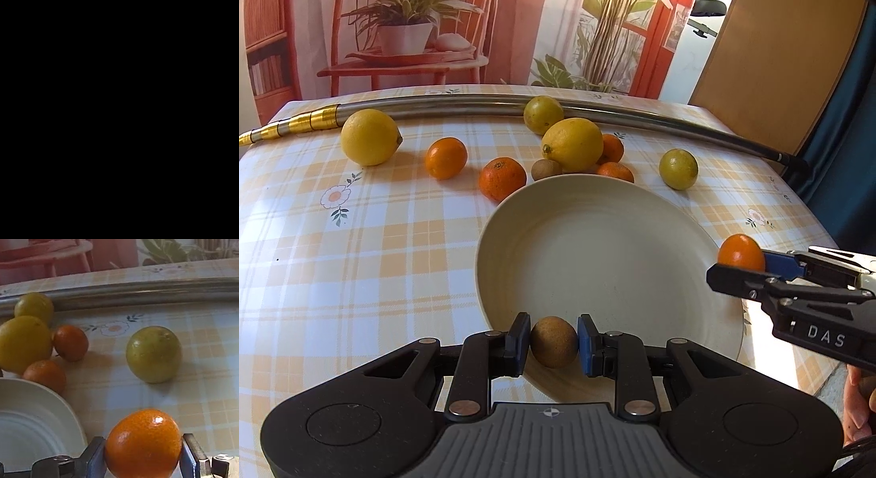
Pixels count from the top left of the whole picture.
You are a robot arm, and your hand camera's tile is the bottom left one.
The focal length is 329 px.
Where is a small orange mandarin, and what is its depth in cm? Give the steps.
Location: (144, 447)
Opposite edges: (111, 429), (176, 466)
Size in the image = √((176 - 111)² + (466 - 429)²) = 75 px
True size ≈ 3.0 cm
Distance = focal length · true size / size in the image = 329 · 3.0 / 75 = 13.2 cm
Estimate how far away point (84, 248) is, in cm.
77.6
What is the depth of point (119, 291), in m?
0.378
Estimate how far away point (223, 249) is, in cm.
72.5
